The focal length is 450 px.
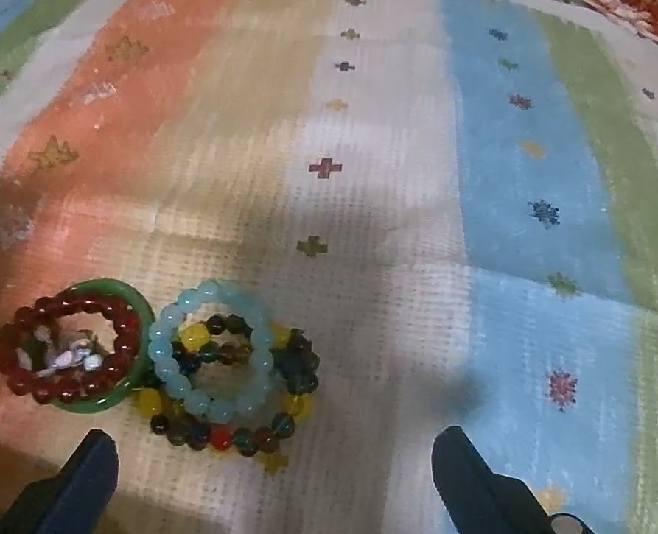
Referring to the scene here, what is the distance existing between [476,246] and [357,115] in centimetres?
12.2

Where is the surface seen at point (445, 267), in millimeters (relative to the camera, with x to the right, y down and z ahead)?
(62, -1, 238)

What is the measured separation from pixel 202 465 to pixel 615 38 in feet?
2.072

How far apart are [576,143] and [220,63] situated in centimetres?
28.4

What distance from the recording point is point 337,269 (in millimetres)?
235

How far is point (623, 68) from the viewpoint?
0.400 metres

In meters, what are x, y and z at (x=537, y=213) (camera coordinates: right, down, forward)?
(0.133, -0.037, 0.266)

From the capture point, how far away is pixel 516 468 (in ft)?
0.614

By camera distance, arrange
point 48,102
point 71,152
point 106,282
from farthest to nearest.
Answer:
1. point 48,102
2. point 71,152
3. point 106,282

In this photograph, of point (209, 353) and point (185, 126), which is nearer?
point (209, 353)

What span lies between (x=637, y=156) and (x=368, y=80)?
23.9cm

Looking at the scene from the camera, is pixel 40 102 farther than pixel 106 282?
Yes

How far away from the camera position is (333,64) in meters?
0.332

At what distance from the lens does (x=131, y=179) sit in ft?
0.859

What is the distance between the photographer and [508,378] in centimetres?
20.9

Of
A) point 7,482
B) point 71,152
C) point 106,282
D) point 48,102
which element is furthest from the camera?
point 48,102

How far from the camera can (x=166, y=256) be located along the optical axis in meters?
0.235

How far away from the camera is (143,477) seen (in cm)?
17.7

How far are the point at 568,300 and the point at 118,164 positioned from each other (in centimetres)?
28.7

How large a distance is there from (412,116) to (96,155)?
217mm

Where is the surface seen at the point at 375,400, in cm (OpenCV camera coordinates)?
(2.2, 6.0, 20.1)

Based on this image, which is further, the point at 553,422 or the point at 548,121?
the point at 548,121

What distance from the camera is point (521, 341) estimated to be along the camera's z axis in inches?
8.60
